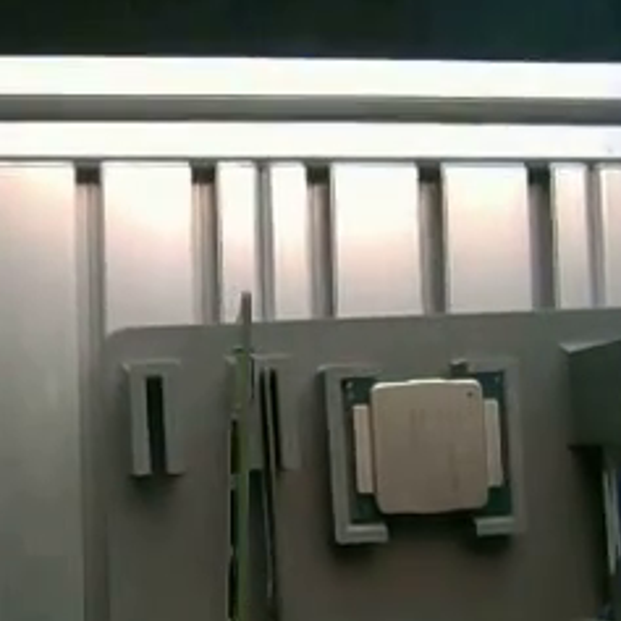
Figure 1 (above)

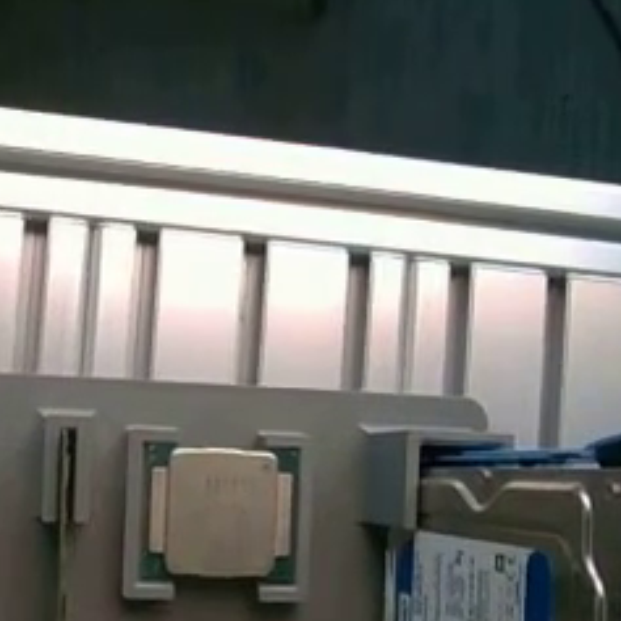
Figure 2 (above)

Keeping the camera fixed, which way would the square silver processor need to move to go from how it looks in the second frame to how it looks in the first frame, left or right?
right
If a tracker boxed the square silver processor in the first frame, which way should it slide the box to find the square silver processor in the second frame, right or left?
left
